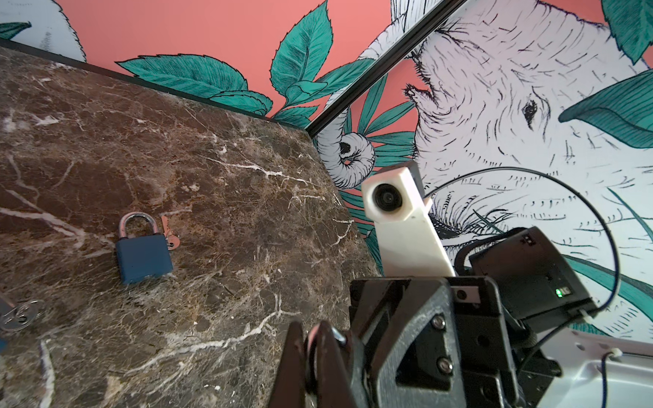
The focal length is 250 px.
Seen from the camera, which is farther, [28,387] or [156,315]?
[156,315]

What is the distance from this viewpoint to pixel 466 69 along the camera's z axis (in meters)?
0.63

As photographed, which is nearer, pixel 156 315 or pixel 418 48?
pixel 156 315

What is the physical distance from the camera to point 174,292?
0.27m

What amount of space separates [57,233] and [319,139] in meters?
0.71

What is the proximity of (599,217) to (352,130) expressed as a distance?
59.3 cm

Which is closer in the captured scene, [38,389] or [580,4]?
[38,389]

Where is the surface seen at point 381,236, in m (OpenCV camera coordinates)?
(0.042, 0.023, 0.194)

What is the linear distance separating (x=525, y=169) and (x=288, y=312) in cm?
60.5

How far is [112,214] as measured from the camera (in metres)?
0.26

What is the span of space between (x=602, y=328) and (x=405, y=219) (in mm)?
698

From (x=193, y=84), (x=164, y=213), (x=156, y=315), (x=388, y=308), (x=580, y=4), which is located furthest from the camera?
(x=580, y=4)

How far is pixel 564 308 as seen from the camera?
19.0cm

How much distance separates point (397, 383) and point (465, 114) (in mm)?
677

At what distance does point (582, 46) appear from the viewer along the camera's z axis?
0.53 meters

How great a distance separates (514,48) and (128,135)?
78.8 cm

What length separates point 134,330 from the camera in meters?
0.23

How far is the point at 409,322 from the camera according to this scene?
133 mm

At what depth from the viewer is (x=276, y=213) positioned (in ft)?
1.54

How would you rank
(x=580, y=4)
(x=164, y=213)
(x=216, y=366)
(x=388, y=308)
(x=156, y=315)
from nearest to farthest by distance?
(x=388, y=308)
(x=156, y=315)
(x=216, y=366)
(x=164, y=213)
(x=580, y=4)

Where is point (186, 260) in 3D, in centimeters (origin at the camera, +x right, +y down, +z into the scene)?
(-17.0, 6.3, 29.5)

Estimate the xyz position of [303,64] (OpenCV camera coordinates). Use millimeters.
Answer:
(-56, -307, 570)

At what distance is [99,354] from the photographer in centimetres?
20.3
